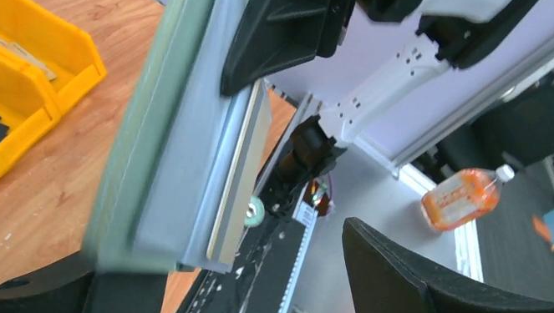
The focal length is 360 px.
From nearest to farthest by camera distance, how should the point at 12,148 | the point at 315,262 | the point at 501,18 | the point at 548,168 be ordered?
the point at 12,148 → the point at 501,18 → the point at 315,262 → the point at 548,168

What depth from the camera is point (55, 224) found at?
0.424 meters

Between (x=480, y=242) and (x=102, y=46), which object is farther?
(x=480, y=242)

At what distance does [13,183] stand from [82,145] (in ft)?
0.340

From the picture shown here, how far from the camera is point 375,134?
93.7 centimetres

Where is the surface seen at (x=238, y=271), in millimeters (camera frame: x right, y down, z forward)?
(-57, 170, 523)

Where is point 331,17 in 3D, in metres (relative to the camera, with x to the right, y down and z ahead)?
(0.027, -0.070, 0.187)

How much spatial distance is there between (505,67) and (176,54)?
2.727 ft

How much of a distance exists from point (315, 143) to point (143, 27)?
0.434m

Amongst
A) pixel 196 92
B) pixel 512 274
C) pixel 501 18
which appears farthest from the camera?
pixel 512 274

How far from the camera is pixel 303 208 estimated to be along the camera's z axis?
26.73 inches

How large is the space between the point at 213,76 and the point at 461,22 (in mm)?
454

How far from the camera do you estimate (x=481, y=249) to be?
9.018ft

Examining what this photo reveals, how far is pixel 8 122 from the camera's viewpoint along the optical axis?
464mm

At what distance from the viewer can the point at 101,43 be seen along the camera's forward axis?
643 mm

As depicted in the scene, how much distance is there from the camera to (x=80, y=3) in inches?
26.48

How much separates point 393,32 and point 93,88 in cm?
60.4

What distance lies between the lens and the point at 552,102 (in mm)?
2333

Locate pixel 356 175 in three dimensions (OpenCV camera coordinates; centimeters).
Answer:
(18.1, 4.5, 84.0)

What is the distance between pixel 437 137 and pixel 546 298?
9.506ft

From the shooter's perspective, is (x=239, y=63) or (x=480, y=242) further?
(x=480, y=242)

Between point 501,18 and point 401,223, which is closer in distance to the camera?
point 501,18

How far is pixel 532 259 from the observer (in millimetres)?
3145
